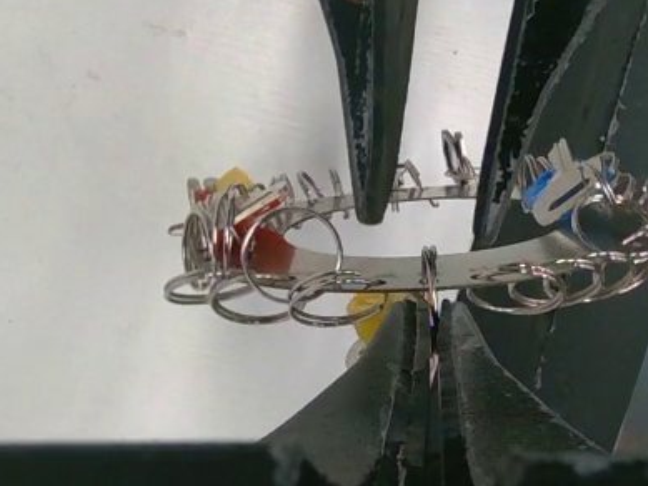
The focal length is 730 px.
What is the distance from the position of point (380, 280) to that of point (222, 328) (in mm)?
291

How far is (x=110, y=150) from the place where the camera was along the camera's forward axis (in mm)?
420

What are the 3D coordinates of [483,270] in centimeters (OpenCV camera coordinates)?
(3.5, 0.6, 15.5)

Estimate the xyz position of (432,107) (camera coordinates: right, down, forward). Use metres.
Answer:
(0.063, -0.078, 0.413)

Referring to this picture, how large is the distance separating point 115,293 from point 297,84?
0.511ft

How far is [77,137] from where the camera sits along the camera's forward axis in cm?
42.0

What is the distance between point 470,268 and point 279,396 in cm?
29.9

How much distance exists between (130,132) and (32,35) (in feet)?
0.231

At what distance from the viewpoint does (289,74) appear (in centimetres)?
41.3

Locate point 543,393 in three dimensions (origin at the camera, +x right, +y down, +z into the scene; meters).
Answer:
(0.137, 0.094, 0.435)

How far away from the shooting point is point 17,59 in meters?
0.415

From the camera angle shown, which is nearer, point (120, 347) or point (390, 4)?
point (390, 4)

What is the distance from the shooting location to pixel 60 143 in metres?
0.420

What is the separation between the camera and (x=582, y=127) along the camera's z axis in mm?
415

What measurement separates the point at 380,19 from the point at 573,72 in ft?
1.070

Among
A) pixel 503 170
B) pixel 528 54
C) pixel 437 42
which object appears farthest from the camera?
pixel 437 42

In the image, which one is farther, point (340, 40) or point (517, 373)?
point (517, 373)

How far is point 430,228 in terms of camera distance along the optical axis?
423mm

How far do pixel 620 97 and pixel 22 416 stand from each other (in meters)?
0.392

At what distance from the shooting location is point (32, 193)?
0.424m

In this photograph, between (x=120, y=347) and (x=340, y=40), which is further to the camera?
(x=120, y=347)

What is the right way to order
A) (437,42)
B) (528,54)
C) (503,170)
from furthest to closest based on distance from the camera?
(437,42) → (503,170) → (528,54)

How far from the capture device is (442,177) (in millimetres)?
419
